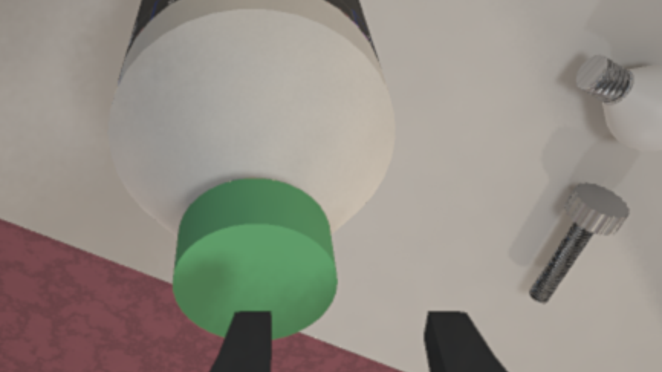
> Looking down the gripper's axis, how far ahead of the tips is the bottle @ [251, 103]?
Something like 0.050 m.
> The bottle @ [251, 103] sits on which side of the fingers, left or right?
That's left.
> Does the bolt @ [589, 218] lie left or right of the jaws?
I'm going with right.
> Exercise: find the lateral displacement from the fingertips to pixel [413, 268].
Maybe 0.055 m right.
